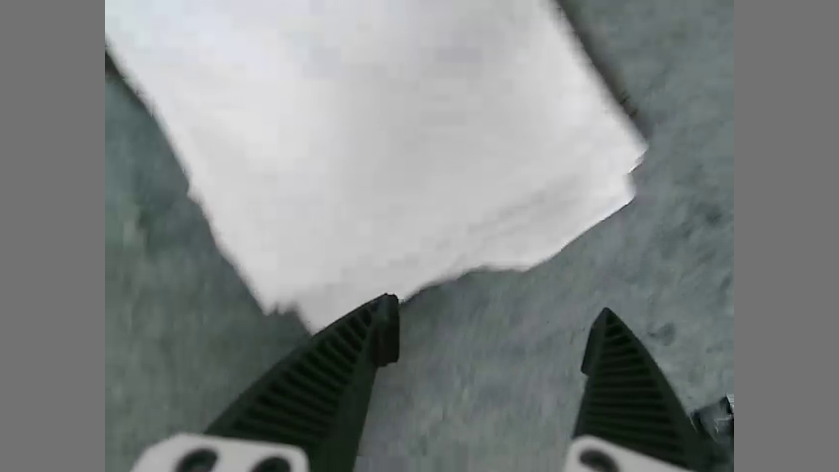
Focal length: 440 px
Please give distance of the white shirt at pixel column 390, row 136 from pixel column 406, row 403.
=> ~13.7cm
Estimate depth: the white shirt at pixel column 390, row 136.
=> 21.9cm, roughly.
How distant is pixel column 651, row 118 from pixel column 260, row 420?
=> About 23.7cm, straight-line.
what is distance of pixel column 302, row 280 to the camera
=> The depth is 21.9cm.
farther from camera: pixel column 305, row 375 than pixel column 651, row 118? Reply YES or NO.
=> NO
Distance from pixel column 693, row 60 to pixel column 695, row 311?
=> Somewhere around 13.7cm.
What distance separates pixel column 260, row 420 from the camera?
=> Maybe 8.1cm.
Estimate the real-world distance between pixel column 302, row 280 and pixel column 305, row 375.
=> Straight line: 13.1cm.
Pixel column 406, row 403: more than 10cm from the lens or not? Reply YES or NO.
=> YES
